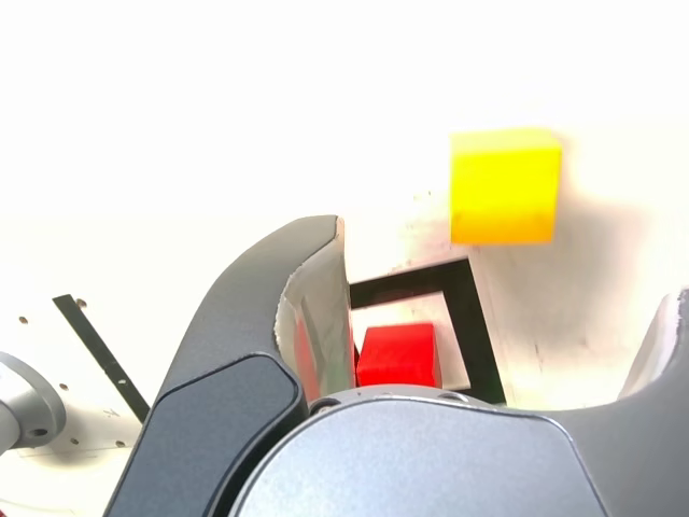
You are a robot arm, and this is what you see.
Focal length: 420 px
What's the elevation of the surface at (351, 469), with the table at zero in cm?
17.6 cm

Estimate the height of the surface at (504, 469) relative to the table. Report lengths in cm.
17.3 cm

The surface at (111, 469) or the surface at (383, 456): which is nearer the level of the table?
The surface at (111, 469)

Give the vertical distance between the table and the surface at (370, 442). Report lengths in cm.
17.2 cm

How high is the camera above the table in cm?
21.1 cm

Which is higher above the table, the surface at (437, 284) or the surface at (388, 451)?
The surface at (388, 451)

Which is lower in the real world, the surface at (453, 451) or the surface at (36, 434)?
The surface at (36, 434)

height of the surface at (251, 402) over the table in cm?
16.6 cm

